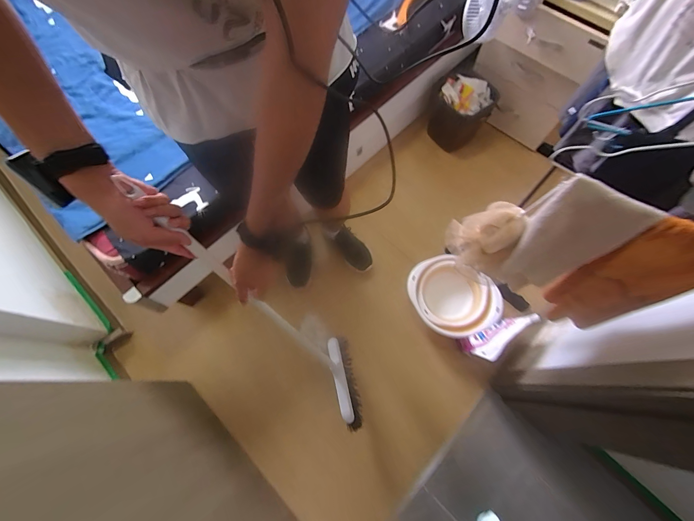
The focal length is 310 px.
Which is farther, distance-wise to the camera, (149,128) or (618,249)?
(149,128)

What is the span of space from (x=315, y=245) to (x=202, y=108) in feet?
2.802

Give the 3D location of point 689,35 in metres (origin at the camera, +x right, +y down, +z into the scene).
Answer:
(0.599, -0.393, 0.547)

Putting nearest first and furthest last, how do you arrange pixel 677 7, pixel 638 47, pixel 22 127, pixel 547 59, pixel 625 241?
pixel 22 127 < pixel 625 241 < pixel 677 7 < pixel 638 47 < pixel 547 59

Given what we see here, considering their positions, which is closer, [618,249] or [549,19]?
[618,249]

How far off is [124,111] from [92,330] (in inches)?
28.45

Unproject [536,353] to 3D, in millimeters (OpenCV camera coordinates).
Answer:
(620, 303, 1025)

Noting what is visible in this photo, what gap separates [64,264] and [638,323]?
6.140ft

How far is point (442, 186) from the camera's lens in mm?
1450

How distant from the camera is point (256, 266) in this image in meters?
0.561

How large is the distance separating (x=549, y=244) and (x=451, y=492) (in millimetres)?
874

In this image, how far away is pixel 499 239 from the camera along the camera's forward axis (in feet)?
2.081

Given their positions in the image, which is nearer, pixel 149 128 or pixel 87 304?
pixel 149 128

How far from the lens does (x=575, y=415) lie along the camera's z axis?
768mm

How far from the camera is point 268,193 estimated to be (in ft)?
1.504

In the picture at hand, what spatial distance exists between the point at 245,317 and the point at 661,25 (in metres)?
1.345

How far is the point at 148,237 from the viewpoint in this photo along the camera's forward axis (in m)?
0.422

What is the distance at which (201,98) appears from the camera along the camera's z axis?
0.473m

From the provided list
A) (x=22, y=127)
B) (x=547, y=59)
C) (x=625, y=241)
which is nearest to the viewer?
(x=22, y=127)

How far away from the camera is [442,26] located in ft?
4.019

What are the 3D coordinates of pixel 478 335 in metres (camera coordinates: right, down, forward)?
(0.442, 0.251, 1.052)

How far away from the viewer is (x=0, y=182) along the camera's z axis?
1.329m

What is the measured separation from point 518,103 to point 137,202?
1.585 metres
